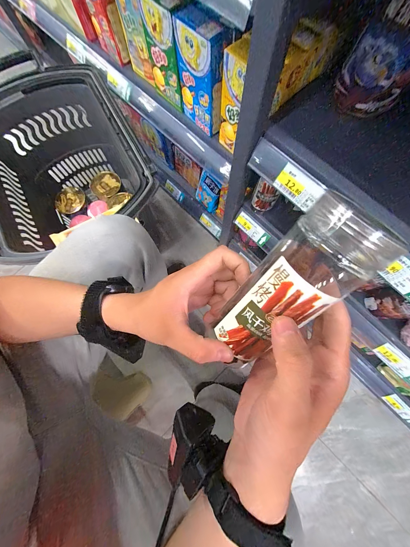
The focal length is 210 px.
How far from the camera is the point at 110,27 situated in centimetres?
44.0

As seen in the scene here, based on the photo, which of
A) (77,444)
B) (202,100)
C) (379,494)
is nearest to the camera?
(77,444)

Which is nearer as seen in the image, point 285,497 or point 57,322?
point 285,497

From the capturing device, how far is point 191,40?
313mm

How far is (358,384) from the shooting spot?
701mm

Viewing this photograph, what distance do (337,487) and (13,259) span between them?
1.047 metres

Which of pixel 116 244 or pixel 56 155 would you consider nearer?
pixel 116 244

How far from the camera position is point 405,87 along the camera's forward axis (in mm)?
274

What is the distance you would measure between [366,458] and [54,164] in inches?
53.73

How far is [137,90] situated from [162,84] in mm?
100

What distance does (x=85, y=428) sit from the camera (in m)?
0.339

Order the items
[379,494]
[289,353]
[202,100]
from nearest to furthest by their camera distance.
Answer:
[289,353], [202,100], [379,494]

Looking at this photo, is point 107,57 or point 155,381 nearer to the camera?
point 107,57

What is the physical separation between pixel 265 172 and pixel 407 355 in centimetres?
46.2

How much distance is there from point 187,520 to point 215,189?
2.122ft

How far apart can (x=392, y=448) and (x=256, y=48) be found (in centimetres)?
103.2

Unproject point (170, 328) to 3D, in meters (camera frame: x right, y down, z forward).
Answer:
(-0.032, 0.050, 0.191)

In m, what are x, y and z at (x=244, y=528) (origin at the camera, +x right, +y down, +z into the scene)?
(0.028, 0.178, 0.148)

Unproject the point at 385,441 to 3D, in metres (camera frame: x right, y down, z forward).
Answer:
(0.556, 0.518, 0.651)

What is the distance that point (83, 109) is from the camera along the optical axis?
59.1 centimetres

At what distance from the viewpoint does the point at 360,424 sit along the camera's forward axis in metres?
0.662

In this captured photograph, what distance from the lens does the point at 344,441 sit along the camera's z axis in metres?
0.656

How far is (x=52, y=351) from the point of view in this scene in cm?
33.2
